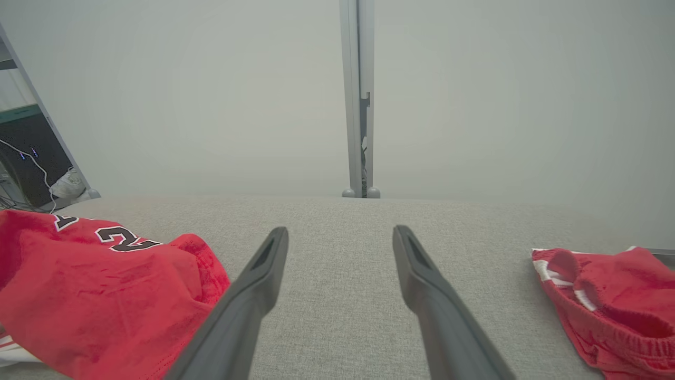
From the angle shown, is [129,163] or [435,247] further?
[129,163]

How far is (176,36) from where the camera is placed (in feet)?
2.095

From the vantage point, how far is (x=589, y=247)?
32.0 cm

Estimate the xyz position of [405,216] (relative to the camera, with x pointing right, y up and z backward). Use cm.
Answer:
(10.6, -0.9, -40.5)

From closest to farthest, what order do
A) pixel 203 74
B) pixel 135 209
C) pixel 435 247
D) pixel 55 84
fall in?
pixel 435 247 → pixel 135 209 → pixel 203 74 → pixel 55 84

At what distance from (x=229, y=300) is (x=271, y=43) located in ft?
2.297

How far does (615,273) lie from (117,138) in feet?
3.823

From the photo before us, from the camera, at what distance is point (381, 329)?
235 mm

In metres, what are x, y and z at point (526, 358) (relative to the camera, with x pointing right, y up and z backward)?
(0.154, -0.120, -0.205)

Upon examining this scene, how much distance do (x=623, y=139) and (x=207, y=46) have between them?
103.6cm

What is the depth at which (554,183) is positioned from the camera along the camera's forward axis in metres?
0.673

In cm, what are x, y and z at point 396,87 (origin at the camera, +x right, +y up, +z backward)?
(14.5, 29.8, -62.8)

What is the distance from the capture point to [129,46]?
0.666 meters

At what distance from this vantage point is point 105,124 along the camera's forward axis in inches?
31.56

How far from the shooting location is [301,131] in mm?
716

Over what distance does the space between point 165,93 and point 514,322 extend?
3.003 ft

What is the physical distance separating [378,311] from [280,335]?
0.094 meters

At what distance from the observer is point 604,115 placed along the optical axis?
573 millimetres

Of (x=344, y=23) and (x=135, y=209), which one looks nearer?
(x=135, y=209)

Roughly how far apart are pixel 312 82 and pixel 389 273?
0.539 meters

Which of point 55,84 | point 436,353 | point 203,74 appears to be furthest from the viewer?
point 55,84

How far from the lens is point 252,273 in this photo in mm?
82

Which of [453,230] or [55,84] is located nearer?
[453,230]
